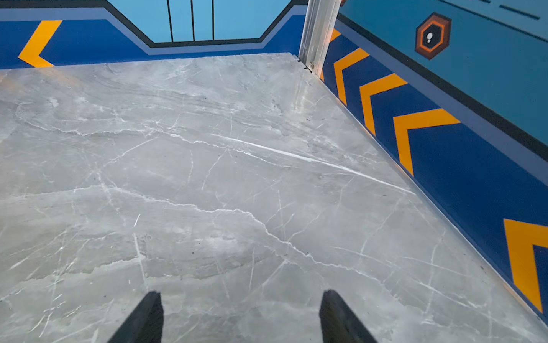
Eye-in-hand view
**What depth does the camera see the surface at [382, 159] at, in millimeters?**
Somewhere near 320mm.

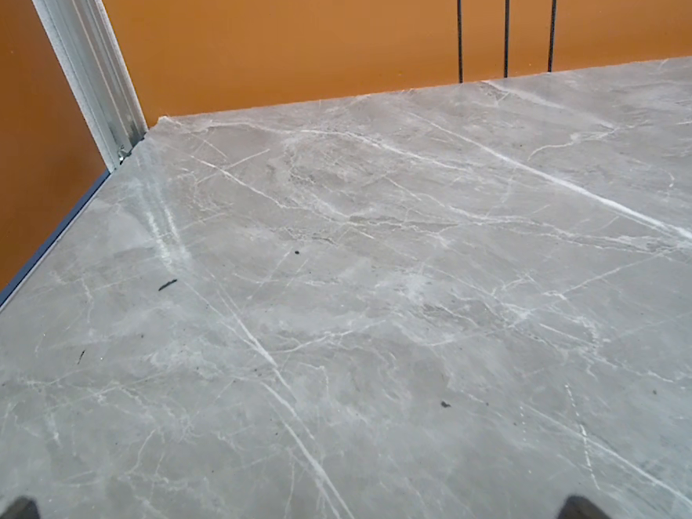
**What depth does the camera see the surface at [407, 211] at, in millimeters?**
Somewhere near 325mm.

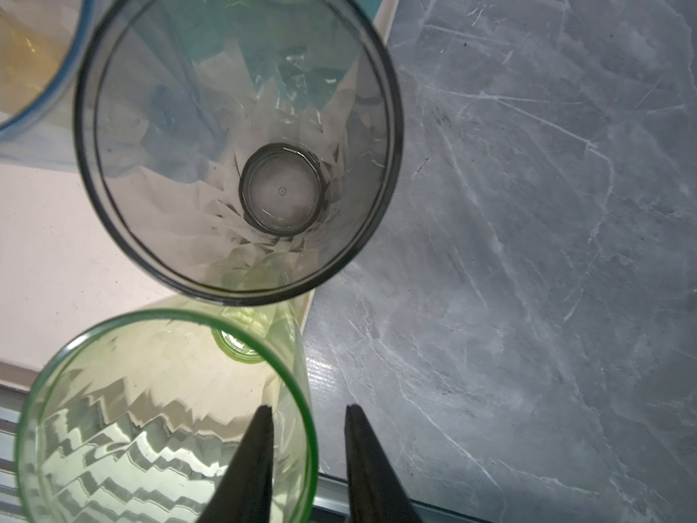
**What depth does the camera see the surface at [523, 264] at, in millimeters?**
Somewhere near 246mm.

